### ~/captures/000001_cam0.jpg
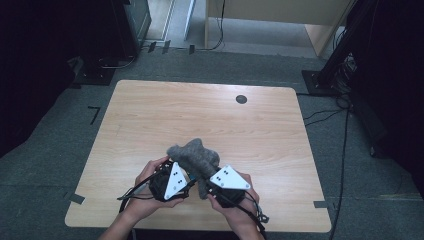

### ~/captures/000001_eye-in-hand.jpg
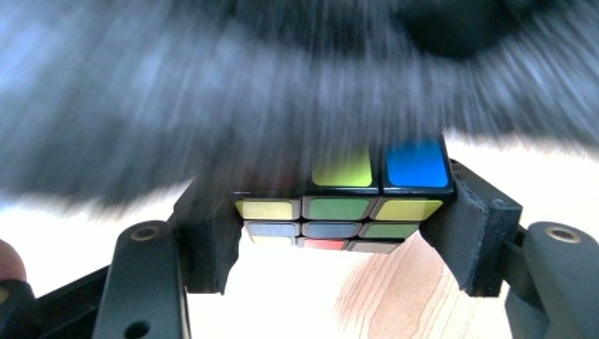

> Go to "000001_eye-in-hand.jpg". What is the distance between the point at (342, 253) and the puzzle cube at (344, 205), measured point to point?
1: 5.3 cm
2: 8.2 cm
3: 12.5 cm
3
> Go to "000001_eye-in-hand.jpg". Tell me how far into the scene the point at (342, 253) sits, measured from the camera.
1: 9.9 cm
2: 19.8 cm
2
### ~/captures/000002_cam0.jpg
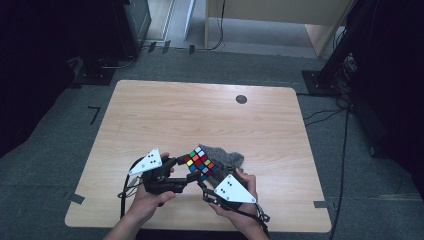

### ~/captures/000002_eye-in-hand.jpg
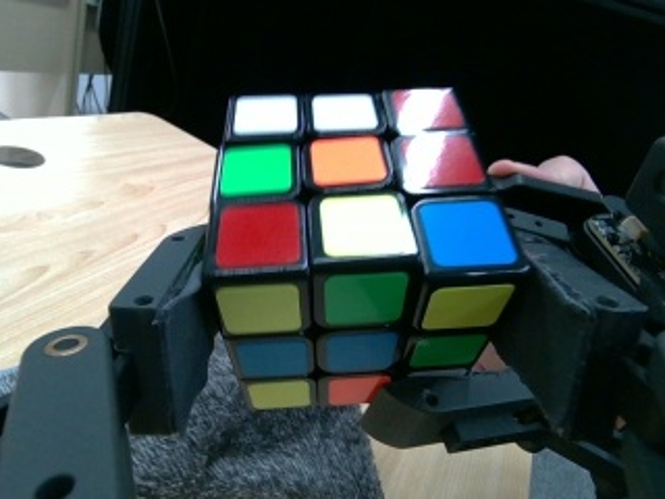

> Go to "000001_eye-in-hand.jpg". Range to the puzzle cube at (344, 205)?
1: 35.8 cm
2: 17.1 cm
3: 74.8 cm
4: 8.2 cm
4
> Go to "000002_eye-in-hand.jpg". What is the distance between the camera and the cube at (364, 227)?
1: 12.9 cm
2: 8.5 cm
2
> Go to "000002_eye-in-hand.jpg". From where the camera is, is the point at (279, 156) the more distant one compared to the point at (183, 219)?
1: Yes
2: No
2
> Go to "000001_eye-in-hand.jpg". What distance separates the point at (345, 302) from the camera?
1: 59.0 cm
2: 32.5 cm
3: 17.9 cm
3
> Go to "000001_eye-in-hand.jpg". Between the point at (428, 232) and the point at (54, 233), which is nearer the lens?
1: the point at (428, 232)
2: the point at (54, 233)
1
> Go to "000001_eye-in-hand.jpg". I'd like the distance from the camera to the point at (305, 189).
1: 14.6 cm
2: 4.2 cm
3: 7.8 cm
3
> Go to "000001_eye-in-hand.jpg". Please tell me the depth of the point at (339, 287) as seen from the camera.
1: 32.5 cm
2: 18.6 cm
2
